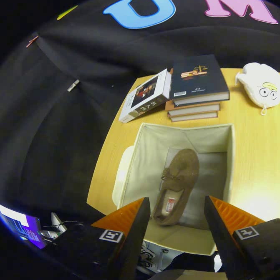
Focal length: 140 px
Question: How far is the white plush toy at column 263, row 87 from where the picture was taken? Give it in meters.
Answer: 0.250 m

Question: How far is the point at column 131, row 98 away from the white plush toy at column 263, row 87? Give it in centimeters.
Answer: 51.2 cm

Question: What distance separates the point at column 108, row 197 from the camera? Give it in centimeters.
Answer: 49.6 cm

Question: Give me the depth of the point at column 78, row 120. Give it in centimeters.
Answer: 91.2 cm

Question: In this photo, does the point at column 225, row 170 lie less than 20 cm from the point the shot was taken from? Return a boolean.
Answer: false

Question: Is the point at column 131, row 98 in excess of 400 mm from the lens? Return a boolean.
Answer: true

